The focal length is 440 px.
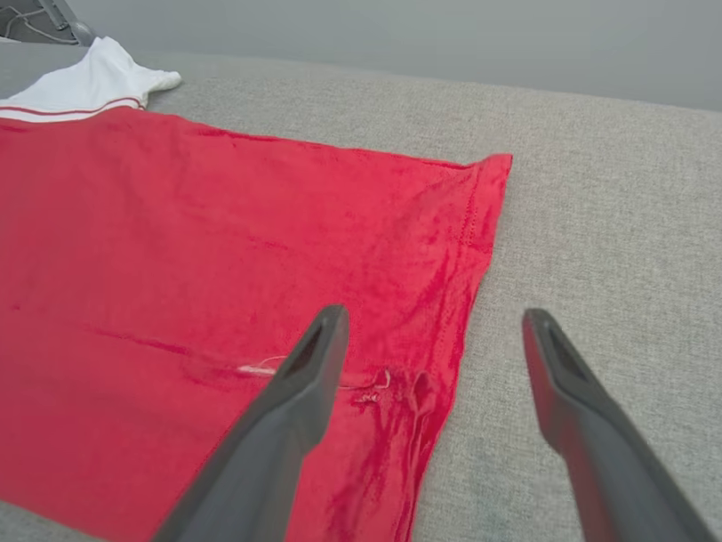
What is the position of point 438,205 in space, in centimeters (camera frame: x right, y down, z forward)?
(4.4, -3.7, 24.4)

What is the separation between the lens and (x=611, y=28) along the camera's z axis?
0.437 meters

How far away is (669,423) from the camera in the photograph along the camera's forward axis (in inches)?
6.72

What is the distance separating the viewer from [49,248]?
0.281 meters

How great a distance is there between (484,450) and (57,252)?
265 mm

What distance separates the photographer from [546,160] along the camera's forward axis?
0.887 ft

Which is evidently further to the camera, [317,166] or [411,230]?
[317,166]

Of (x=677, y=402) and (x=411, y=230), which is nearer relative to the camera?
(x=677, y=402)

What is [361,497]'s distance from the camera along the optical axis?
0.173m

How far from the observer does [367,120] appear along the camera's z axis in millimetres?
316

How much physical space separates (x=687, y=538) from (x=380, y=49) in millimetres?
615

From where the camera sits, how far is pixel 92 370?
0.229m

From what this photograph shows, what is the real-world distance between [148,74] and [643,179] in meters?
0.385

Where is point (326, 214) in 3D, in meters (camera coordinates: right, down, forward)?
(-0.019, -0.033, 0.261)

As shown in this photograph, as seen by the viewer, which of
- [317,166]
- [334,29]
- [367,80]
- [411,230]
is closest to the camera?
[411,230]

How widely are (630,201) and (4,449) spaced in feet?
1.141

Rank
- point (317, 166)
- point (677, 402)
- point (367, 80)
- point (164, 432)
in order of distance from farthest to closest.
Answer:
1. point (367, 80)
2. point (317, 166)
3. point (164, 432)
4. point (677, 402)

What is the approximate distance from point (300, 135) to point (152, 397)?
0.189 m

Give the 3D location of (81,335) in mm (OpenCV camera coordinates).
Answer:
(-143, 33, 242)

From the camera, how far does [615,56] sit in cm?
45.8

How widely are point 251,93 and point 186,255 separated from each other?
0.165 meters

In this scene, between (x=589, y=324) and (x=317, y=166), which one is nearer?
(x=589, y=324)

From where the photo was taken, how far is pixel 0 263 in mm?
281
